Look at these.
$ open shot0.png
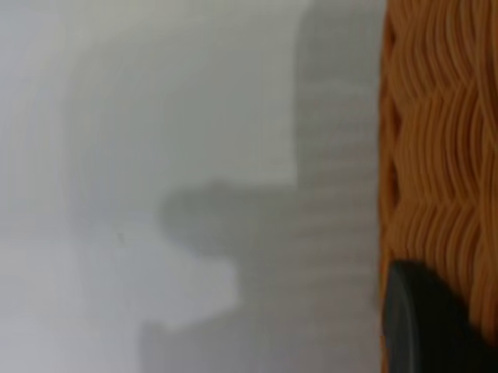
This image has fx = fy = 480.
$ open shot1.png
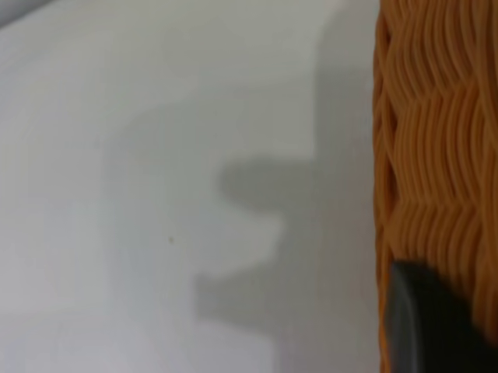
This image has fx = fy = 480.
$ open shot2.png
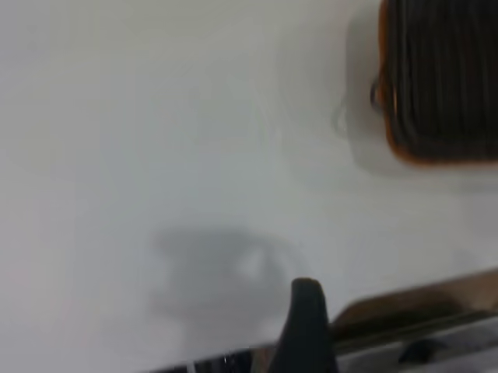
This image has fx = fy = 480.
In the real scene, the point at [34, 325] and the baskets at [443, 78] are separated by 19.8 inches, point to point.
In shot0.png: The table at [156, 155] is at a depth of 9.3 inches.
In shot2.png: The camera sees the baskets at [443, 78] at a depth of 19.2 inches.
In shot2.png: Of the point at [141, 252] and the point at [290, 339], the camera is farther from the point at [141, 252].
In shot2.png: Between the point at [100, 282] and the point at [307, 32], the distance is 14.6 inches.
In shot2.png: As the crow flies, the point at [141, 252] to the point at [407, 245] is 11.8 inches.
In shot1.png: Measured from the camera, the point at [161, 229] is 11.2 inches away.
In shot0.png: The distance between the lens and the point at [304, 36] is 9.8 inches.
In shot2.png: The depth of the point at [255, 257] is 21.2 inches.
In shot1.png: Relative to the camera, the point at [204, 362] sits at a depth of 10.8 inches.
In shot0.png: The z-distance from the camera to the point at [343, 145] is 9.5 inches.
